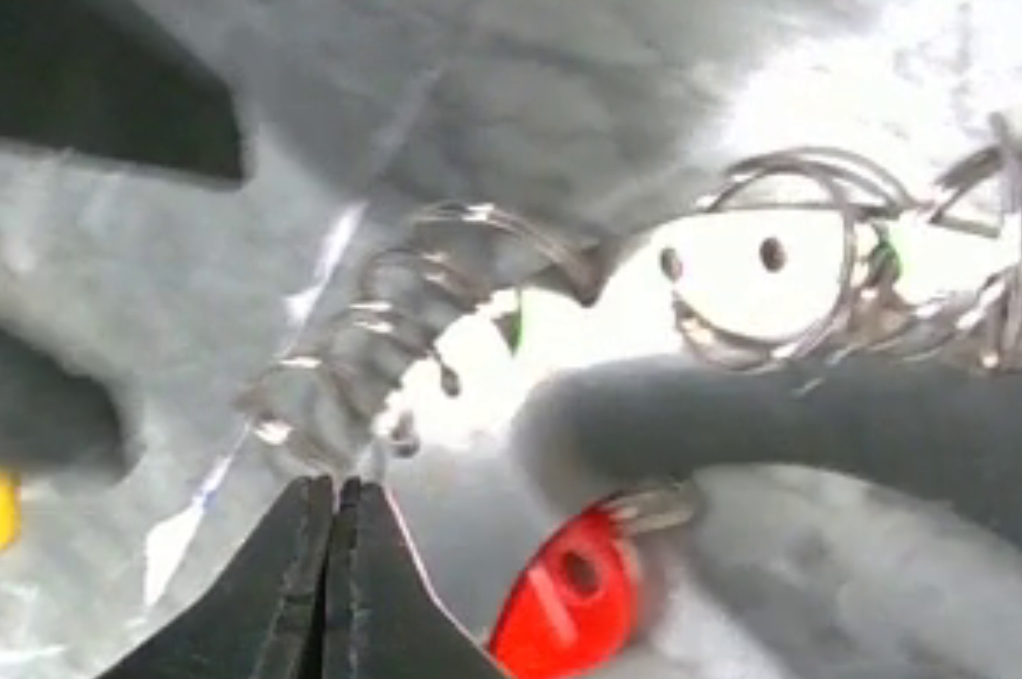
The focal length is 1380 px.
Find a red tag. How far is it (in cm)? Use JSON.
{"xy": [572, 610], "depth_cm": 16.6}
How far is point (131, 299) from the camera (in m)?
0.216
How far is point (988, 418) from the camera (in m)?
0.135
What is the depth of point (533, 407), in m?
0.167
